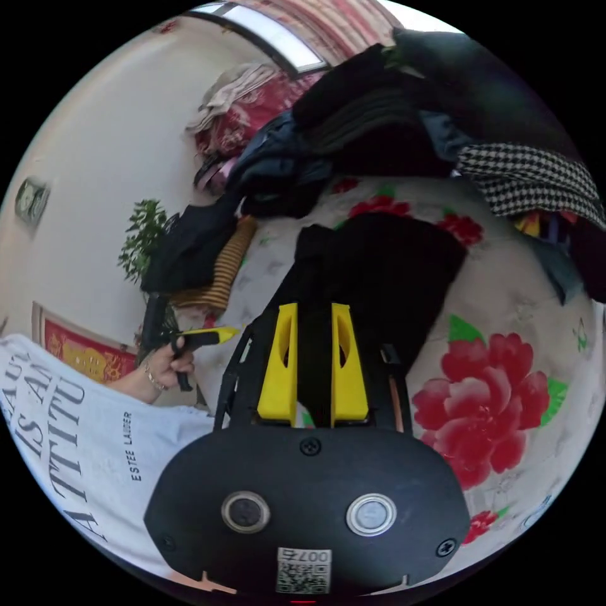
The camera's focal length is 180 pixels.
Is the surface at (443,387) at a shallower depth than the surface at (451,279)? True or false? True.
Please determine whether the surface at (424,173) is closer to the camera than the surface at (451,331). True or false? False.
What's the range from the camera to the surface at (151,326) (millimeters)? 275
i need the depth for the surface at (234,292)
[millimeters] 562
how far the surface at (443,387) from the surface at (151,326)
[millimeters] 503
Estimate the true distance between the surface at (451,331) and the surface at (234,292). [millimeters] 572
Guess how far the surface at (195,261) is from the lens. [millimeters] 460
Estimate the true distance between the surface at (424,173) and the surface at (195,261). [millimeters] 677
